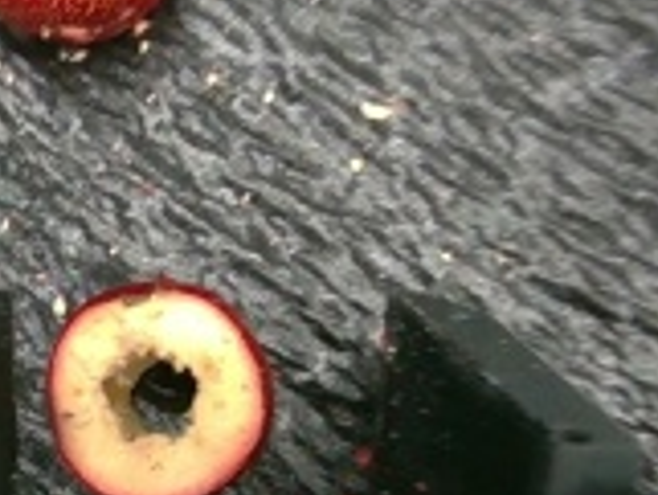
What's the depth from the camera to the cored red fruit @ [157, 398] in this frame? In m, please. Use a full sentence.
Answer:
The distance between the lens and the cored red fruit @ [157, 398] is 0.119m.
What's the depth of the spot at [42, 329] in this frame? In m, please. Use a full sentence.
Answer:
The distance between the lens and the spot at [42, 329] is 0.122m.
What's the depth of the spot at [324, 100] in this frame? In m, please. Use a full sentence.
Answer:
The distance between the lens and the spot at [324, 100] is 0.130m.
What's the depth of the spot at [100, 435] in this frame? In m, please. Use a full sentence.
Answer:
The distance between the lens and the spot at [100, 435] is 0.105m.
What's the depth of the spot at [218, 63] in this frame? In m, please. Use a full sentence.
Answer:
The distance between the lens and the spot at [218, 63] is 0.130m.
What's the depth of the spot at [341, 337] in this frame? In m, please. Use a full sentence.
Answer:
The distance between the lens and the spot at [341, 337] is 0.126m.
